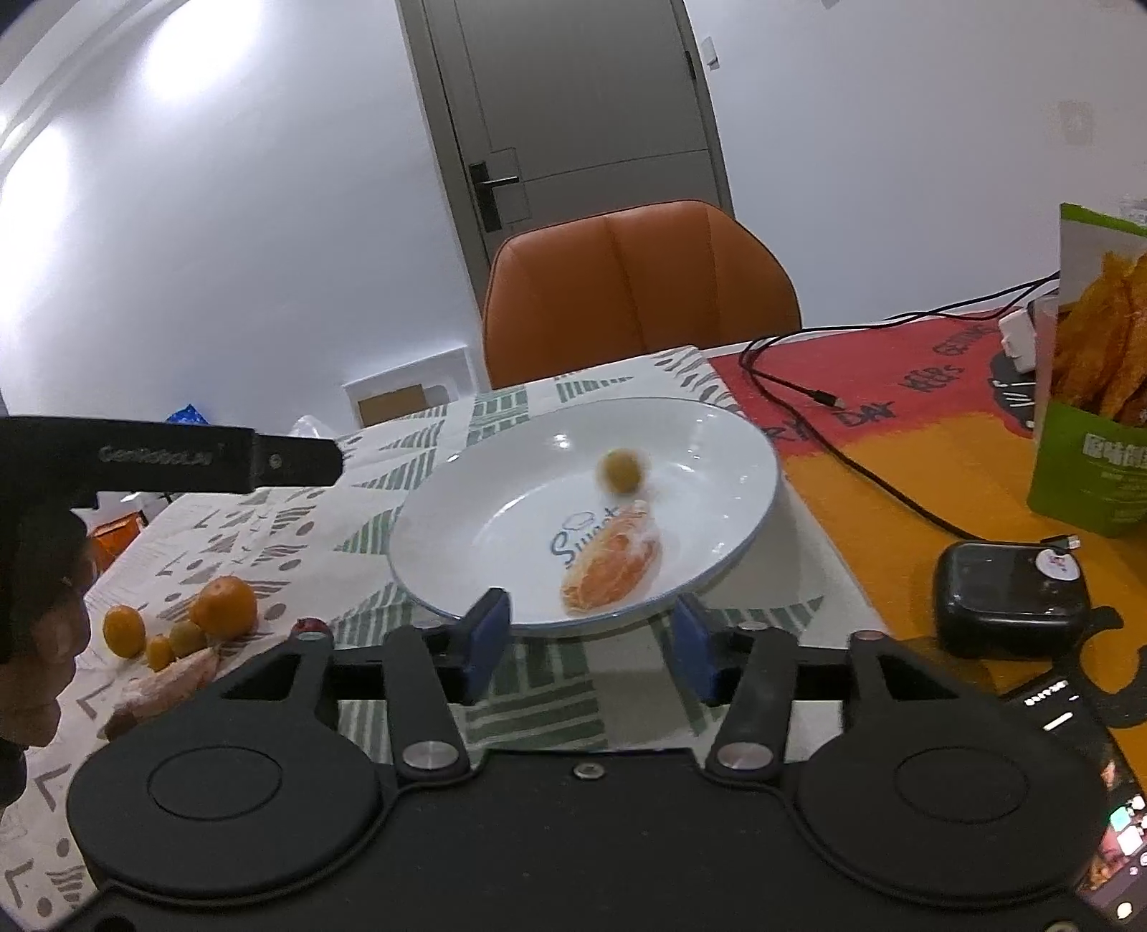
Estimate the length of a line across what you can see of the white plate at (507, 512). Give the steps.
True size ≈ 19.6 cm
Edges: (393, 570), (777, 462)
Size in the image = √((777 − 393)² + (570 − 462)²) = 399 px
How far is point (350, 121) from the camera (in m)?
1.35
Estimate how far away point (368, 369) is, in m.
1.74
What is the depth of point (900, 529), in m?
0.25
